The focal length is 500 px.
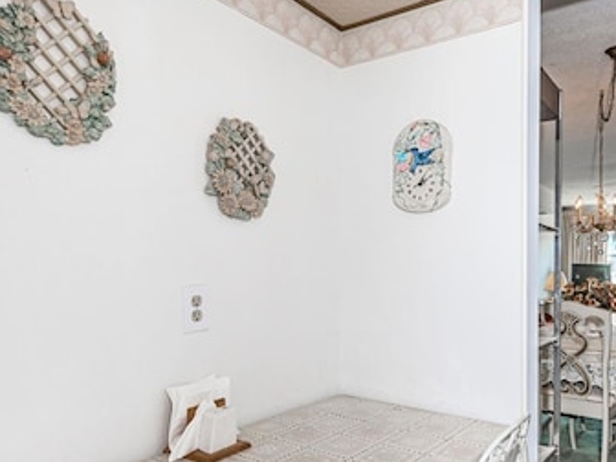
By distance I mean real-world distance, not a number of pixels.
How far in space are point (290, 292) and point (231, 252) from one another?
1.01 feet

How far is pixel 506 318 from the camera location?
61.7 inches

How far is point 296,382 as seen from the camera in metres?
1.82

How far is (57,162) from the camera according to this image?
1263mm

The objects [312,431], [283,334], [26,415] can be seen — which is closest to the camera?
[26,415]

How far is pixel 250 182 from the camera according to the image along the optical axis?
1.70 m

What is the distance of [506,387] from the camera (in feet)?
5.08

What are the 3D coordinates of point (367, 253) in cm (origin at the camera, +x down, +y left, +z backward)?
(10, -24, -197)

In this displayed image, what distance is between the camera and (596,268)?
6098 millimetres

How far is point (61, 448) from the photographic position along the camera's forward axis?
1200 millimetres

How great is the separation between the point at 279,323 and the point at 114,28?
1.01 m

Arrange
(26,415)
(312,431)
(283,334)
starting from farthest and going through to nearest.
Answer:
(283,334), (312,431), (26,415)

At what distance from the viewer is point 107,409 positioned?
129 cm

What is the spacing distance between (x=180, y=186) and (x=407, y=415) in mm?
1063

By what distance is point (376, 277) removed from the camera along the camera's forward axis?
1936mm

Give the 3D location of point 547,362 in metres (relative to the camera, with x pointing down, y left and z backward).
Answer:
(0.49, -0.89, -1.73)

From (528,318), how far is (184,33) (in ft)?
4.43

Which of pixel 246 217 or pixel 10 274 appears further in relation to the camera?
pixel 246 217

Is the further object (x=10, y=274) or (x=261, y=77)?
(x=261, y=77)

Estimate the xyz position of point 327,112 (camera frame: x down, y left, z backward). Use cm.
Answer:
(-46, -9, -206)

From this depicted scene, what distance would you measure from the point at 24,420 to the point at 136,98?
84 cm

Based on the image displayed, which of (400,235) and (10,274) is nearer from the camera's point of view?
(10,274)

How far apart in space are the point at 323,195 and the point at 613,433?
127 inches
